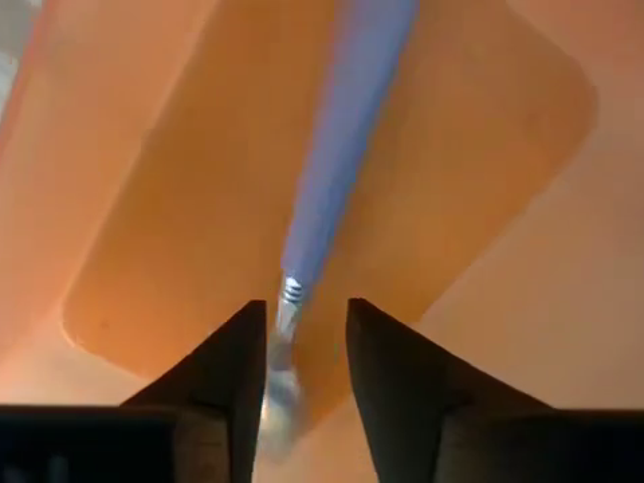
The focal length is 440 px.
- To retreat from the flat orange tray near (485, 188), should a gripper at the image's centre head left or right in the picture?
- Left.
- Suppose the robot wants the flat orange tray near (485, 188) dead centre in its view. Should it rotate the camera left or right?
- Right.
